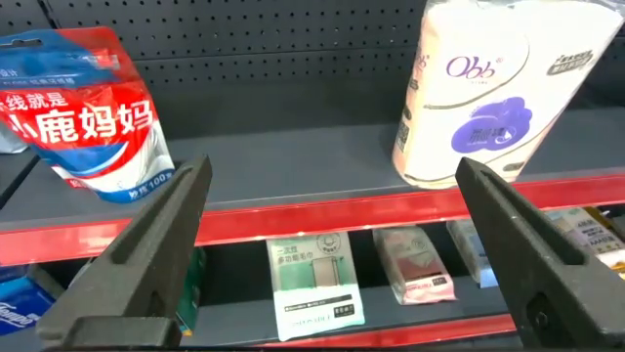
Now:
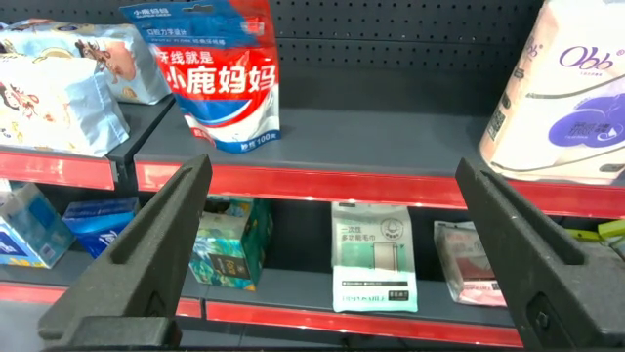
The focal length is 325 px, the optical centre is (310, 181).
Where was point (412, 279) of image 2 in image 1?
[355, 290]
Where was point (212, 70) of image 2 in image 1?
[69, 114]
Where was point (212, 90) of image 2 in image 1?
[75, 137]
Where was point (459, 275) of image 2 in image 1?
[401, 276]
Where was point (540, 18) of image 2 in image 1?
[423, 27]
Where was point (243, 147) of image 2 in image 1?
[132, 194]
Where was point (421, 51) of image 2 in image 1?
[326, 59]
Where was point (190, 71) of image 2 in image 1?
[40, 118]
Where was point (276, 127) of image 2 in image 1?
[170, 166]
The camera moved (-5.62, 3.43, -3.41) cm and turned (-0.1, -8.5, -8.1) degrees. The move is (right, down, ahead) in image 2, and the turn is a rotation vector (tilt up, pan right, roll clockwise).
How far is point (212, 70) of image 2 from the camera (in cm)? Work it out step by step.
In image 1: (69, 114)
Lens distortion: small
Without the rotation = (69, 114) rotated by (0.1, 8.5, 8.1) degrees = (147, 92)
Disparity in x = 147 - 212 = -65 px
Pixels from centre = 147 - 310 = -163 px
Depth = (focal length * move right - pixels from centre * move ahead) / disparity = (325 * (-5.62) - (-163) * (-3.41)) / (-65) = (-1826.5 - 555.83) / (-65) = -2382.33 / (-65) = 36.7 cm
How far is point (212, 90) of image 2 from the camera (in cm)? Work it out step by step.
In image 1: (75, 137)
Lens distortion: small
Without the rotation = (75, 137) rotated by (0.1, 8.5, 8.1) degrees = (149, 114)
Disparity in x = 149 - 212 = -63 px
Pixels from centre = 149 - 310 = -161 px
Depth = (focal length * move right - pixels from centre * move ahead) / disparity = (325 * (-5.62) - (-161) * (-3.41)) / (-63) = (-1826.5 - 549.01) / (-63) = -2375.51 / (-63) = 37.7 cm
